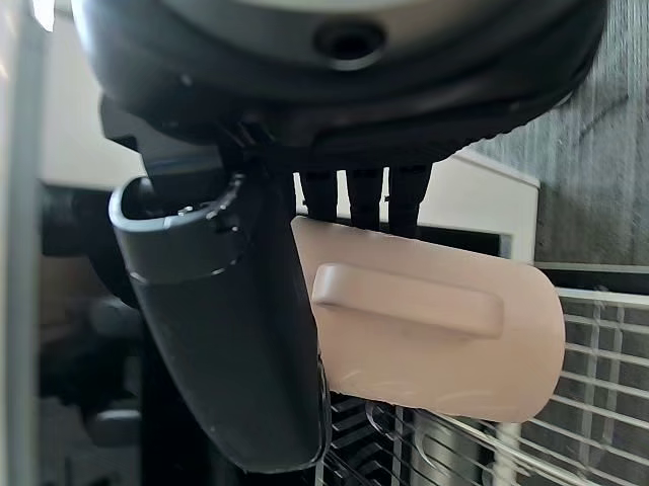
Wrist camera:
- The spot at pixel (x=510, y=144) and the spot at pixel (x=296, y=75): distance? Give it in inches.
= 29.0
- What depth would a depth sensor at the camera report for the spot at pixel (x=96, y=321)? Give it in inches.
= 6.2
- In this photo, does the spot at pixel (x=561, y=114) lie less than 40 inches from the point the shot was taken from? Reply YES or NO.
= YES
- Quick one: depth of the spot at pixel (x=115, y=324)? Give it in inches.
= 6.5
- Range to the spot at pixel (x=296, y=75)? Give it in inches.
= 1.7
